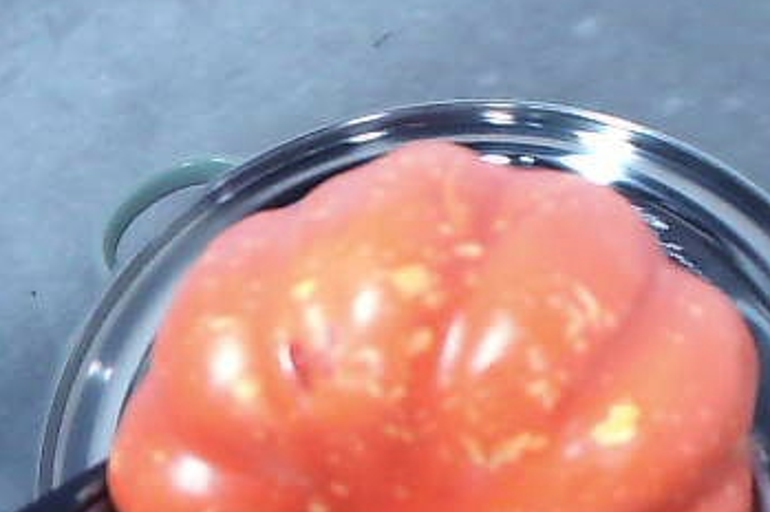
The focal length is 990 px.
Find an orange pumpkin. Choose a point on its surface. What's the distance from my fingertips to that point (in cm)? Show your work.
Where the fingertips would meet: at (435, 479), depth ≈ 13.4 cm
Orange pumpkin: at (442, 369), depth ≈ 9.7 cm
Forward = object depth - fingertip depth = 9.7 - 13.4 = -3.7 cm
Right of the fingertips ≈ 0.1 cm
Down from the fingertips ≈ -1.8 cm
Distance = √(forward² + right² + down²) = √((-3.7)² + 0.1² + (-1.8)²) = 4.1 cm
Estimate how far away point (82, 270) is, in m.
0.511
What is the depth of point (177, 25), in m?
0.633
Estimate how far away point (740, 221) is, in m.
0.318
